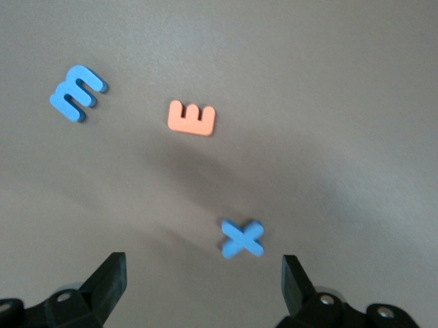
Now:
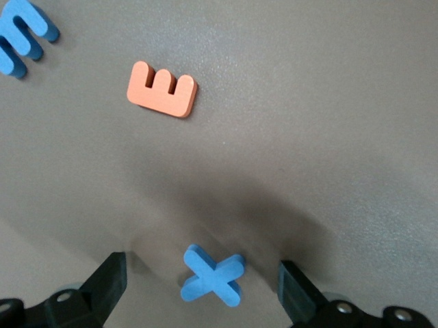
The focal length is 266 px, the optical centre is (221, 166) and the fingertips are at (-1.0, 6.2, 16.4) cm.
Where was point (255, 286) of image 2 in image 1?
[271, 240]
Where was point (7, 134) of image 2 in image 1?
[75, 164]
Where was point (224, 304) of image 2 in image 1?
[253, 255]
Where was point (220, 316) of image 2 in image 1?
[251, 264]
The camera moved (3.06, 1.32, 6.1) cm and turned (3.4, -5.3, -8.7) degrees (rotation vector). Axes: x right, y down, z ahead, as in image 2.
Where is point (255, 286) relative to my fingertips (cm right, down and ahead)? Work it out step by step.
In image 1: (271, 240)
Lens distortion: small
Without the rotation = (271, 240) rotated by (-3.4, 5.3, 8.7) degrees = (285, 268)
Parallax in x = 285 − 255 = 30 px
Pixels from centre = 285 − 221 = 64 px
Depth = (focal length × move right − pixels from centre × move ahead) / parallax = (266 × 3.06 − 64 × 6.1) / 30 = (813.96 − 390.4) / 30 = 423.56 / 30 = 14.1 cm
Right of the camera = (x − centre x) × depth / focal length = (255 − 221) × 14.1 / 266 = 1.8 cm
Down from the camera = (y − centre y) × depth / focal length = (286 − 166) × 14.1 / 266 = 6.4 cm
From the fingertips = (right, down, depth) − fingertips = (1.8, 6.4, 14.1) − (-1.0, 6.2, 16.4) = (2.8, 0.2, -2.3) cm
Between the fingers? maybe
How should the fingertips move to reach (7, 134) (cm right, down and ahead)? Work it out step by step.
In image 1: (75, 164)
Lens distortion: small
Without the rotation = (75, 164) rotated by (-3.4, 5.3, 8.7) degrees = (106, 160)
Parallax in x = 106 − 7 = 99 px
Pixels from centre = 106 − 221 = -115 px
Depth = (focal length × move right − pixels from centre × move ahead) / parallax = (266 × 3.06 − (-115) × 6.1) / 99 = (813.96 − (-701.5)) / 99 = 1515.46 / 99 = 15.3 cm
Right of the camera = (x − centre x) × depth / focal length = (7 − 221) × 15.3 / 266 = -12.3 cm
Down from the camera = (y − centre y) × depth / focal length = (134 − 166) × 15.3 / 266 = -1.8 cm
From the fingertips = (right, down, depth) − fingertips = (-12.3, -1.8, 15.3) − (-1.0, 6.2, 16.4) = (-11.3, -8.0, -1.1) cm
Between the fingers? no
